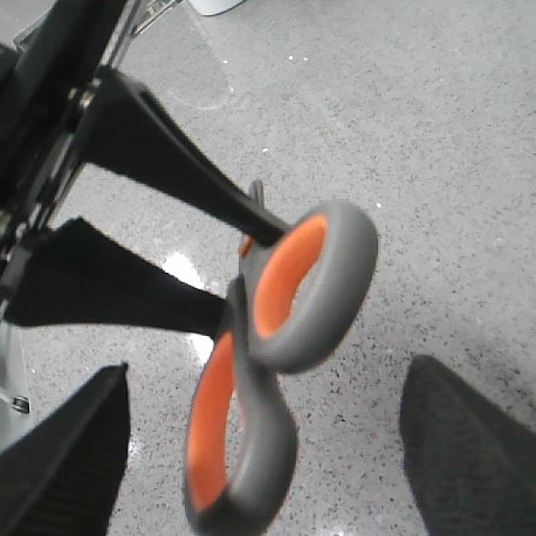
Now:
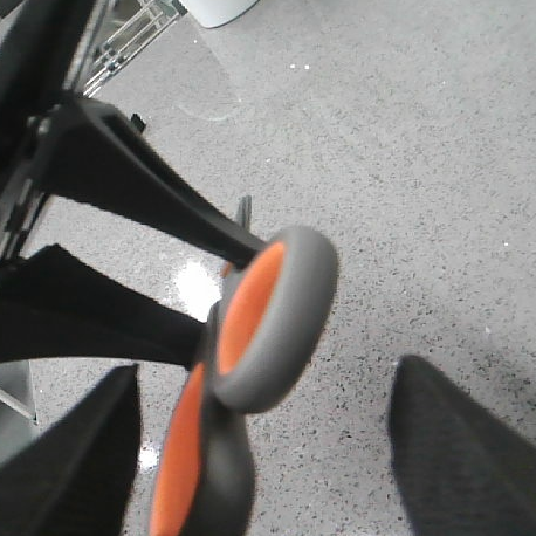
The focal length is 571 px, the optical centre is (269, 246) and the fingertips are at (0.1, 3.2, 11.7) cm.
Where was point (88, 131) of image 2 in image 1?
[130, 105]
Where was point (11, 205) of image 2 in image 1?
[44, 176]
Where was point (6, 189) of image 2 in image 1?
[47, 158]
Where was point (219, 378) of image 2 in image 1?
[260, 341]
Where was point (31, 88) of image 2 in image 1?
[72, 62]
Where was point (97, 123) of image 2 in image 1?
[137, 97]
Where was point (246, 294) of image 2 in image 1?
[279, 266]
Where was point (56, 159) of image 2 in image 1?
[96, 131]
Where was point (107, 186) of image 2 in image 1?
[141, 160]
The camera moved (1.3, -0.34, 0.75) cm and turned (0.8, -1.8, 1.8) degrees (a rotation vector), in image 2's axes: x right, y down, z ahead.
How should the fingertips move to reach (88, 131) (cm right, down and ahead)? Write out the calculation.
In image 1: (130, 105)
Lens distortion: small
Without the rotation = (130, 105) rotated by (-0.8, 1.8, -1.8) degrees = (145, 119)
Shift in x = 145 - 88 = 57 px
Pixels from centre = 145 - 269 = -124 px
Depth = (focal length * move right - pixels from centre * move ahead) / shift = (571 * 1.3 - (-124) * 0.75) / 57 = (742.3 - (-93)) / 57 = 835.3 / 57 = 14.7 cm
Right of the camera = (x - centre x) * depth / focal length = (88 - 269) * 14.7 / 571 = -4.7 cm
Down from the camera = (y - centre y) * depth / focal length = (131 - 246) * 14.7 / 571 = -3.0 cm
Offset = (right, down, depth) - fingertips = (-4.7, -3.0, 14.7) - (0.1, 3.2, 11.7) = (-4.8, -6.2, 3.0) cm
Between the fingers? no
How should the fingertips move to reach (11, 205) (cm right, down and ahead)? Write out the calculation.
In image 1: (44, 176)
Lens distortion: small
Without the rotation = (44, 176) rotated by (-0.8, 1.8, -1.8) degrees = (63, 192)
Shift in x = 63 - 11 = 52 px
Pixels from centre = 63 - 269 = -206 px
Depth = (focal length * move right - pixels from centre * move ahead) / shift = (571 * 1.3 - (-206) * 0.75) / 52 = (742.3 - (-154.5)) / 52 = 896.8 / 52 = 17.2 cm
Right of the camera = (x - centre x) * depth / focal length = (11 - 269) * 17.2 / 571 = -7.8 cm
Down from the camera = (y - centre y) * depth / focal length = (205 - 246) * 17.2 / 571 = -1.2 cm
Offset = (right, down, depth) - fingertips = (-7.8, -1.2, 17.2) - (0.1, 3.2, 11.7) = (-7.9, -4.4, 5.5) cm
Between the fingers? no
